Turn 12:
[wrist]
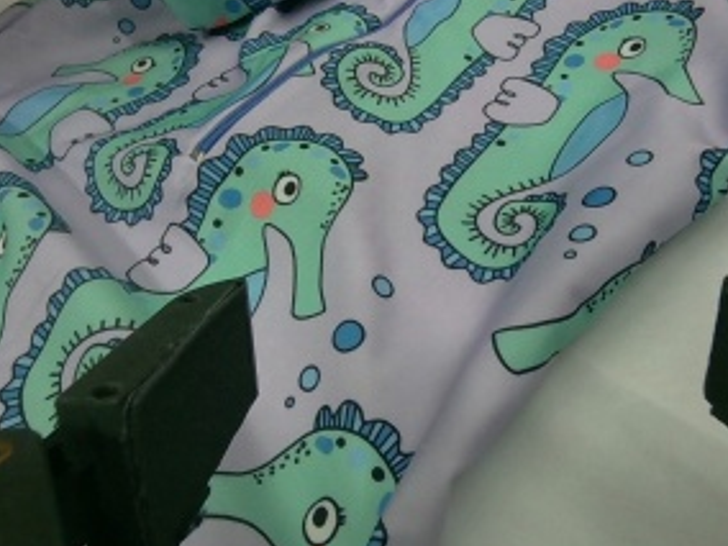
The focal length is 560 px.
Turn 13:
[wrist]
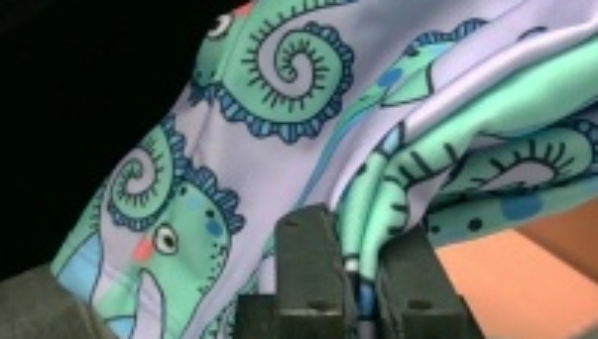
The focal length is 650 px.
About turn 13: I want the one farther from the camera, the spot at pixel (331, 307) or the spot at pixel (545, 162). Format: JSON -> {"value": "spot at pixel (545, 162)"}
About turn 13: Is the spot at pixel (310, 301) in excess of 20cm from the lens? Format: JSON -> {"value": false}
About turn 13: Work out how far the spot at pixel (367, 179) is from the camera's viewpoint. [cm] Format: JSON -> {"value_cm": 9.6}
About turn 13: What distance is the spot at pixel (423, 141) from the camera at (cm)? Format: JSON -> {"value_cm": 9.5}
